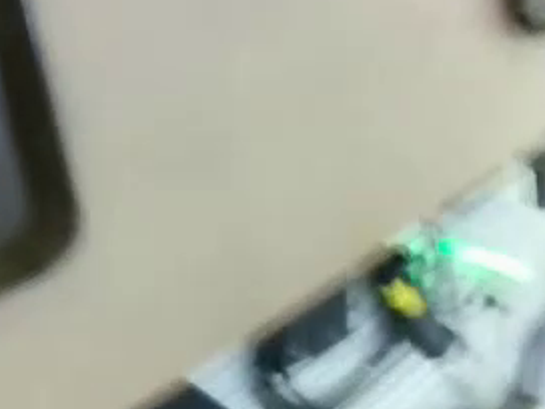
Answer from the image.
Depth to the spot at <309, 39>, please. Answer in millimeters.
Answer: That's 504 mm.
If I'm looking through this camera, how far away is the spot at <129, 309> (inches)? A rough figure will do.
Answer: That's 17 in.
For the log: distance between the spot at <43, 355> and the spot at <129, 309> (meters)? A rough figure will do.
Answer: roughly 0.06 m
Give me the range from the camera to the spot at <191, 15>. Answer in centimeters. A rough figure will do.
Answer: Maybe 43 cm.
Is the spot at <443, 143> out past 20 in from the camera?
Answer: Yes
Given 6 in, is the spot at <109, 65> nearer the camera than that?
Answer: No
